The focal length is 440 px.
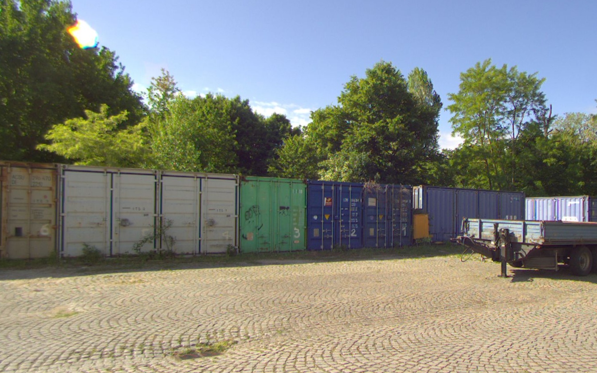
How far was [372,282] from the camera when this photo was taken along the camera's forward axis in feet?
29.7

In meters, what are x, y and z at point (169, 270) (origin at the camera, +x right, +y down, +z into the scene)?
(-2.97, 1.88, 10.46)

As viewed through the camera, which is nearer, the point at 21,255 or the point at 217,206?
the point at 21,255

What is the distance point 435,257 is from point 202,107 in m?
32.3

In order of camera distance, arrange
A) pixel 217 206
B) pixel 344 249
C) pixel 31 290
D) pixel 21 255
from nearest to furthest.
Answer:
1. pixel 31 290
2. pixel 21 255
3. pixel 217 206
4. pixel 344 249

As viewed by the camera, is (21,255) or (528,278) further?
(21,255)

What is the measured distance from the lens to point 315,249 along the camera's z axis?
595 inches

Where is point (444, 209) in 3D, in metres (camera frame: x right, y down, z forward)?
(6.71, 0.99, 19.38)

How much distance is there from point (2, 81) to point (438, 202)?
2921 cm

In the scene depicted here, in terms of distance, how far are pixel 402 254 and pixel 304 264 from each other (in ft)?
14.0

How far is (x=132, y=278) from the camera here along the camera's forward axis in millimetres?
9538

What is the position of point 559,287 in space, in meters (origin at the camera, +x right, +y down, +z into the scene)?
(5.53, 2.06, 8.64)

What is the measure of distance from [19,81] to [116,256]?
21.2 metres

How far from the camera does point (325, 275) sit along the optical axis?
9.79 metres

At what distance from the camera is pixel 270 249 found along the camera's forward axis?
14.7m

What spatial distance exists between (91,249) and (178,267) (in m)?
3.26

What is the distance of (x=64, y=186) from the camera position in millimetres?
12487

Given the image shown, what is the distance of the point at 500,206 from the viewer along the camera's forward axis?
20998 mm

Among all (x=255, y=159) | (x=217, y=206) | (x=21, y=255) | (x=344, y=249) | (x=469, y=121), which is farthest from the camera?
(x=255, y=159)

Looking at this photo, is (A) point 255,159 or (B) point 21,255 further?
(A) point 255,159

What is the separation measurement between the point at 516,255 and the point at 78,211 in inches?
464

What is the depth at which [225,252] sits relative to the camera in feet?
45.4

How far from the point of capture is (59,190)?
12.4 m
